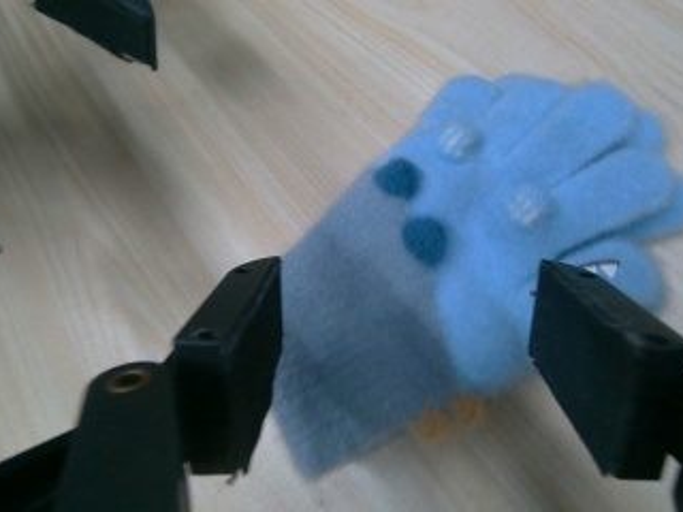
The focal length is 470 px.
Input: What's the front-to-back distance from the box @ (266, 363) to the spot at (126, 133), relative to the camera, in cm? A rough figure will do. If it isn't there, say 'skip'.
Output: skip
